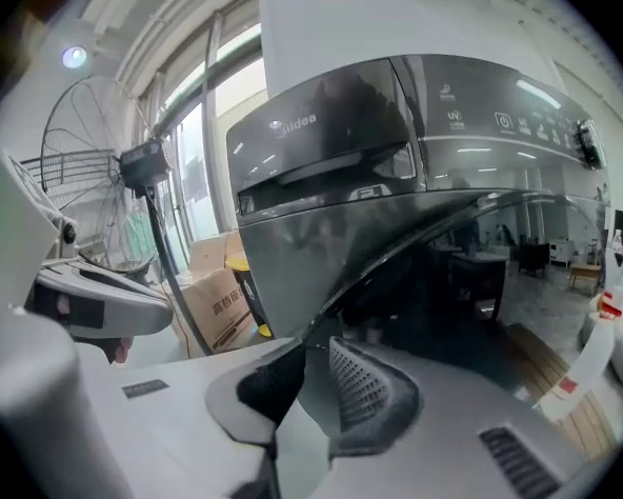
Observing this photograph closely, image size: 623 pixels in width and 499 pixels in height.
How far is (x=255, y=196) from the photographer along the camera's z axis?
0.18 m

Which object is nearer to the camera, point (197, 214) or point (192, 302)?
point (192, 302)

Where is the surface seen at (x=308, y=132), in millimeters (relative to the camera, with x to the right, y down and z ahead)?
(-4, -111, 132)

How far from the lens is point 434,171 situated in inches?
3.85

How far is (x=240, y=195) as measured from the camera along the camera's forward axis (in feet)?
0.62

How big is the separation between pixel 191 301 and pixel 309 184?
1.10 m

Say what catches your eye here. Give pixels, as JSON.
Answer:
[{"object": "curved dark door", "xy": [440, 271]}]

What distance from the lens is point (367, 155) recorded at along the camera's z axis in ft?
0.39

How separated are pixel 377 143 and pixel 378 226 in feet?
0.23

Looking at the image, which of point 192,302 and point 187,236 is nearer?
point 192,302

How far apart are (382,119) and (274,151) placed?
4.24 inches

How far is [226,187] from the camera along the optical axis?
1545mm

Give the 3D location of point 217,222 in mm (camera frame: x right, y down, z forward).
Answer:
(-1072, -313, 1674)

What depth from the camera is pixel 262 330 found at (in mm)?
1045

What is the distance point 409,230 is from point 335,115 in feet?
0.40

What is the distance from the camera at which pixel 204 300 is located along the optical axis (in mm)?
925

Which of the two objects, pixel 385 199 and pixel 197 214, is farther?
pixel 197 214

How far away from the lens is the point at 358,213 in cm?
13.1
